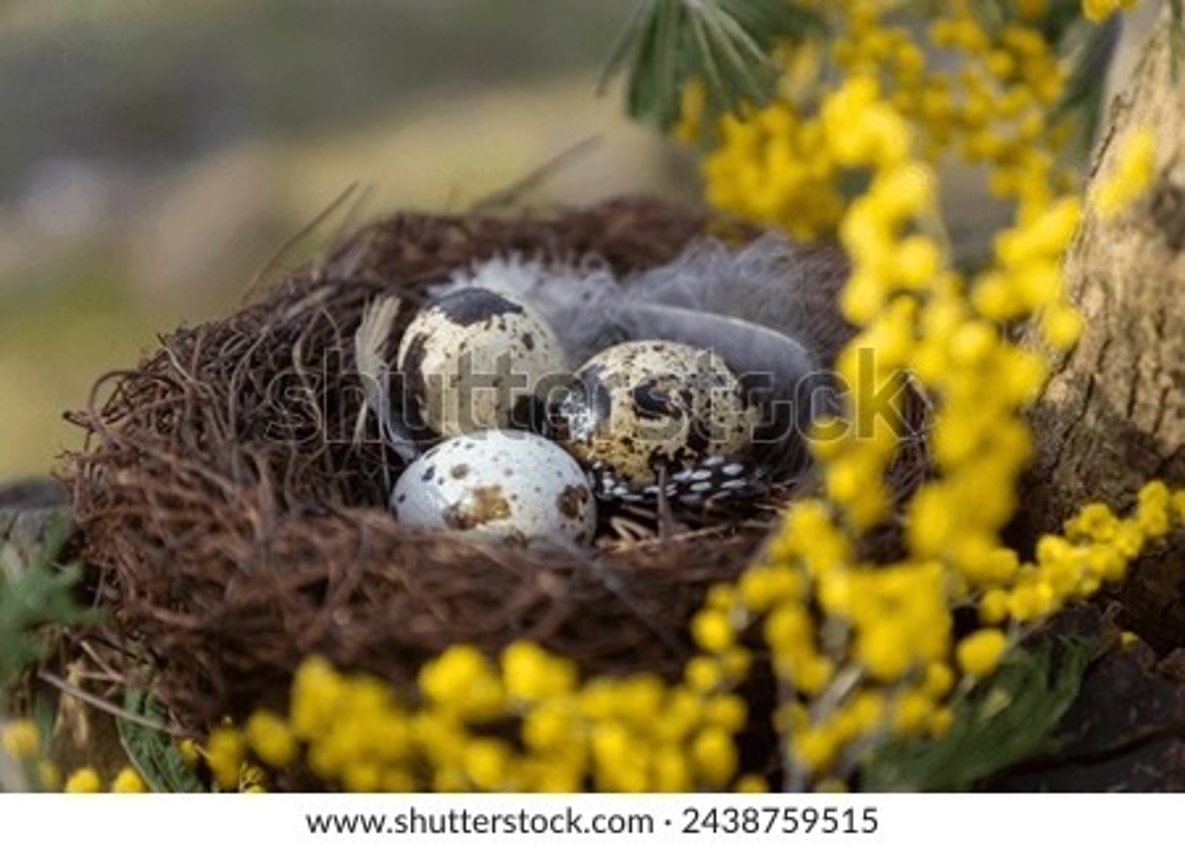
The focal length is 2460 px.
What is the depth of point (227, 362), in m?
0.392
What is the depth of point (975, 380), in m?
0.295
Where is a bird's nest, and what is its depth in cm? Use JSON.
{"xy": [306, 502], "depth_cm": 35.6}
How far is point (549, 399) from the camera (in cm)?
40.0
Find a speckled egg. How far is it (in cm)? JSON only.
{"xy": [654, 412], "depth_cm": 38.6}
